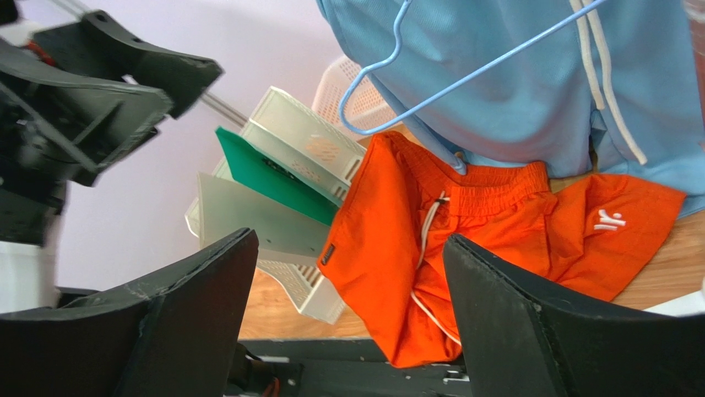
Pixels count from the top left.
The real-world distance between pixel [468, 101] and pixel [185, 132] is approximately ninety-three centimetres.
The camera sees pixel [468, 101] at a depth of forty-one centimetres.
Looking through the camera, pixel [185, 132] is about one hundred eight centimetres away.
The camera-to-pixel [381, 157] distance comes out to sixty centimetres.
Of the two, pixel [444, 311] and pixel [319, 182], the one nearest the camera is pixel [444, 311].
